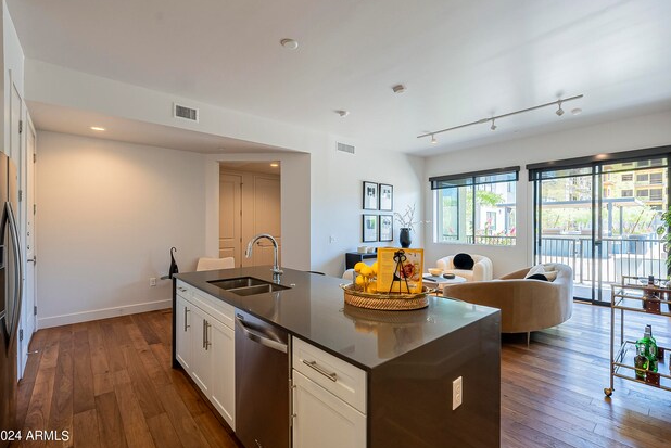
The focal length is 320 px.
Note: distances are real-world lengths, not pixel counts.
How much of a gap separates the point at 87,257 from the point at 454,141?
6174 millimetres

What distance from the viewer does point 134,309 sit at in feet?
15.2

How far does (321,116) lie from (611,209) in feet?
15.5

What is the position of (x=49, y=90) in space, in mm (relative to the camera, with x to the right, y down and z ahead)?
(-2772, -1294, 3142)

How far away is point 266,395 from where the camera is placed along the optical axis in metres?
1.54

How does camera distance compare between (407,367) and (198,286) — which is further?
(198,286)

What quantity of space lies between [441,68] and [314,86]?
138 cm

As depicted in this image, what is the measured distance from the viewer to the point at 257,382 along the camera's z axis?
5.26 ft

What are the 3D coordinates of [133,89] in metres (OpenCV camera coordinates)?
(-2.24, -1.49, 3.58)

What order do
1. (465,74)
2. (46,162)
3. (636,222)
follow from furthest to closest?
(636,222) > (46,162) > (465,74)

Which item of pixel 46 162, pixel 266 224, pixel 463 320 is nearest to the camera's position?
pixel 463 320

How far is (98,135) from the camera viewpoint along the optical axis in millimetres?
4193

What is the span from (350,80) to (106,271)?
409 cm

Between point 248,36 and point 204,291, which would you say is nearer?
point 204,291

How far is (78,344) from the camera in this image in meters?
3.48

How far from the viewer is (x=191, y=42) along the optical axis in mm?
2786

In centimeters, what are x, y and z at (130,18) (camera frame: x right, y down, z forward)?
(-158, -158, 249)

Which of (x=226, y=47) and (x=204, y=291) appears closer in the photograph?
(x=204, y=291)

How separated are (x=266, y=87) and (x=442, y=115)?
251cm

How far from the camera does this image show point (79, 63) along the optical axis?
3134mm

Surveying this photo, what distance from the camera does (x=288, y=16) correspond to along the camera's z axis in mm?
2461

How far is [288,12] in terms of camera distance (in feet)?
7.91

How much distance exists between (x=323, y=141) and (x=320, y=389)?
15.3 feet
